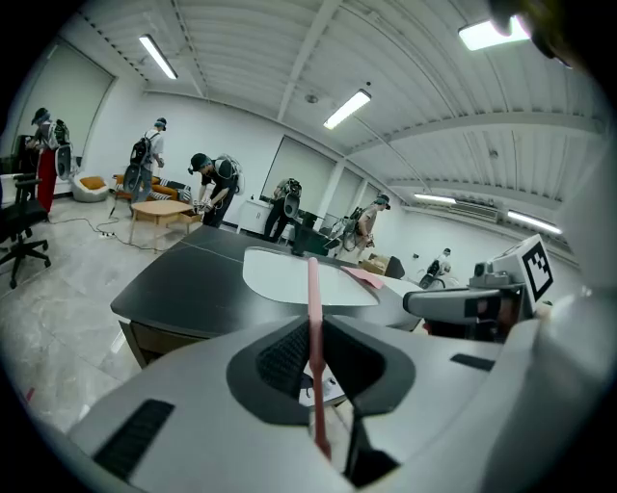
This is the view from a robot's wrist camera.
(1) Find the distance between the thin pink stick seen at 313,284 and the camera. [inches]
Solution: About 5.5 inches.
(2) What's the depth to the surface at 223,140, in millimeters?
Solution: About 2567 millimeters.
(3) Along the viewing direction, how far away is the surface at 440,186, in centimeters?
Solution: About 265.3 centimeters.
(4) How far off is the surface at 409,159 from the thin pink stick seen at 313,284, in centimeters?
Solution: About 373.2 centimeters.
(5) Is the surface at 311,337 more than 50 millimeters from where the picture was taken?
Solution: Yep.
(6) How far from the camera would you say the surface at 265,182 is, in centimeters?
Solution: About 331.3 centimeters.
